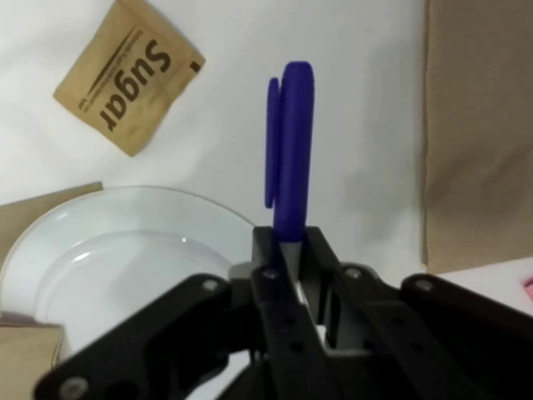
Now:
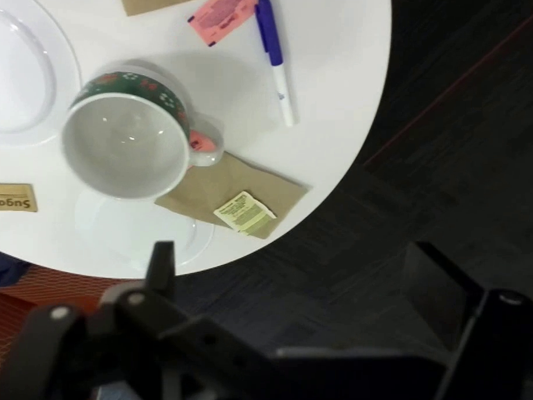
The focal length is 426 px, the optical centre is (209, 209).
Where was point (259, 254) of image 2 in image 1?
out of view
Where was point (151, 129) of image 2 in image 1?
out of view
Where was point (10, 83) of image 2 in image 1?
hidden
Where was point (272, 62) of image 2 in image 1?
out of view
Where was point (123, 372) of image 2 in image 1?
on the gripper
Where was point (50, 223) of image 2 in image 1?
out of view
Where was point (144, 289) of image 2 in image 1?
on the gripper
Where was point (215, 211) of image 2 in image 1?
out of view
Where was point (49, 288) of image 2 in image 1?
out of view
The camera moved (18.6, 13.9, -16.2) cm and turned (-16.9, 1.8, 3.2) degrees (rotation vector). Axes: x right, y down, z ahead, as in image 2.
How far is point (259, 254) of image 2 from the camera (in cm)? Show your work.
In image 1: out of view, so can't triangulate
Depth by eye ≈ 166.7 cm
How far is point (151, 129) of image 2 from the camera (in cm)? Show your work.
In image 1: out of view, so can't triangulate
Depth by eye ≈ 46.2 cm
